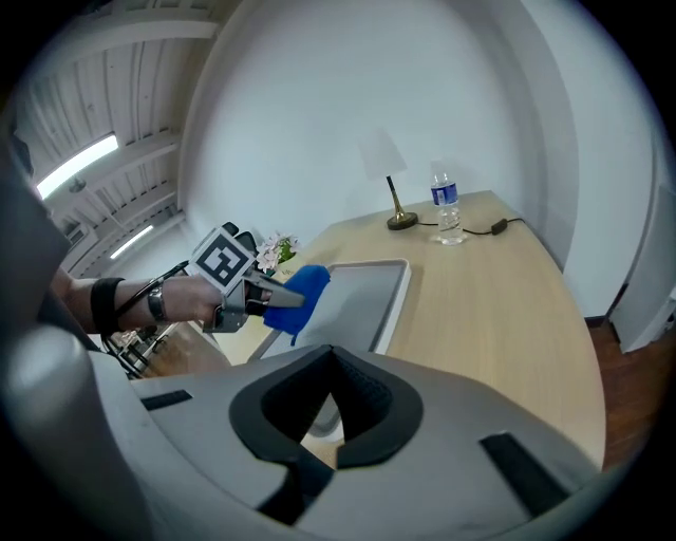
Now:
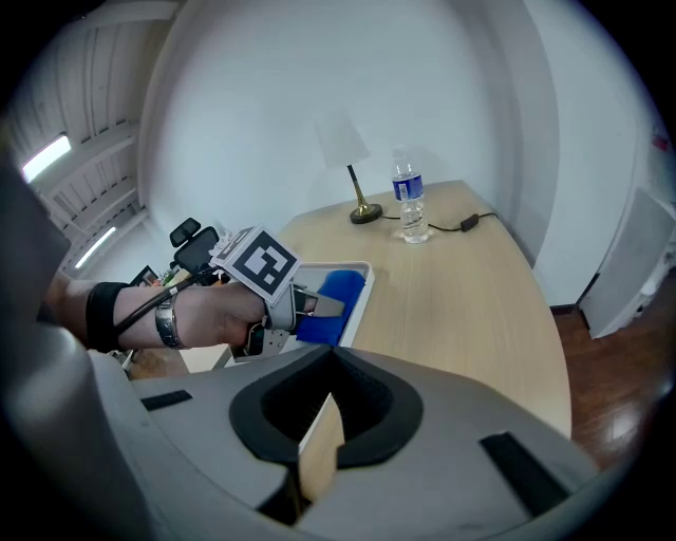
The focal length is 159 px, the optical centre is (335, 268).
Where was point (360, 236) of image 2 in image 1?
[398, 240]
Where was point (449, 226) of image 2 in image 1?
[481, 230]
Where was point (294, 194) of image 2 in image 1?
[331, 204]
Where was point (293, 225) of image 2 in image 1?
[330, 231]
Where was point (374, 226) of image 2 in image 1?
[411, 232]
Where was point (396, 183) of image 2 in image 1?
[434, 190]
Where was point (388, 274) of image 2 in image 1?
[426, 275]
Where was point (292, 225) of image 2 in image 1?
[329, 231]
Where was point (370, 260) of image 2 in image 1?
[408, 260]
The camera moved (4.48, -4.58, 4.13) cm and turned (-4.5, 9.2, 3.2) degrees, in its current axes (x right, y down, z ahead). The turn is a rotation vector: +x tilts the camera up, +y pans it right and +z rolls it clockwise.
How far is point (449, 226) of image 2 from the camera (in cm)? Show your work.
Same point in image 1: (481, 230)
Lens distortion: too large to triangulate
Estimated depth ≈ 37.2 cm
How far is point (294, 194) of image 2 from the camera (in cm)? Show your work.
Same point in image 1: (331, 204)
Lens distortion: small
With the camera's turn undone = (331, 204) rotated by (4.5, -9.2, -3.2) degrees = (300, 189)
Shift in x = 300 − 294 = 6 px, too small to triangulate
Estimated depth ≈ 96.1 cm
